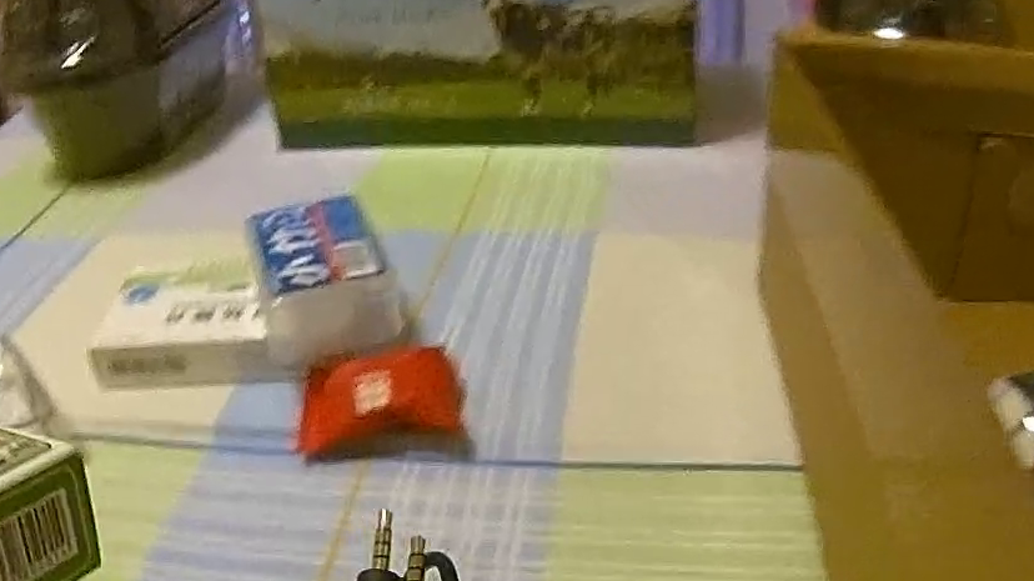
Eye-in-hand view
<question>Is the white container near column 330, row 296 under 10cm across? (Y/N)</question>
<answer>Y</answer>
<question>In this gripper camera view, is the red packet near column 365, row 397 too wide to fit between fingers that open to 7cm? (Y/N)</question>
<answer>N</answer>
<question>the move from the white container near column 330, row 296 to the red packet near column 365, row 397 in camera left/right, up/down, forward/back? Measure in cm.</question>
<answer>1.4cm right, 4.0cm down, 0.2cm back</answer>
